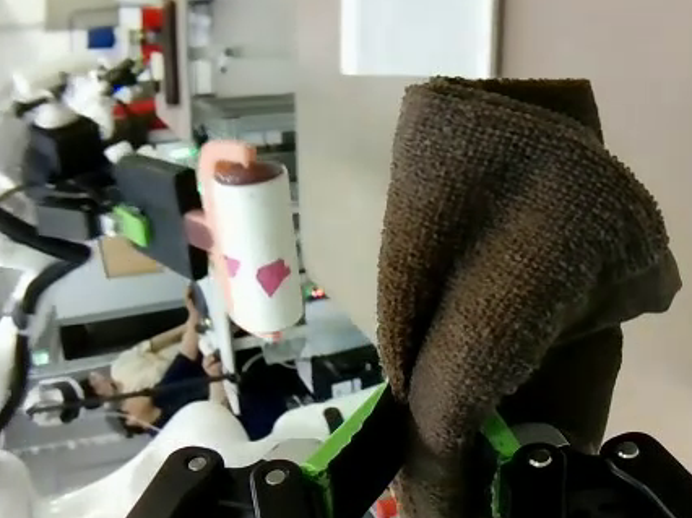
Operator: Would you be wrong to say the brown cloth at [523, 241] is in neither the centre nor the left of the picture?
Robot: no
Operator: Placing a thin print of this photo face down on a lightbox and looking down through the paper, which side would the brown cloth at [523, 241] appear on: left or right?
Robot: left
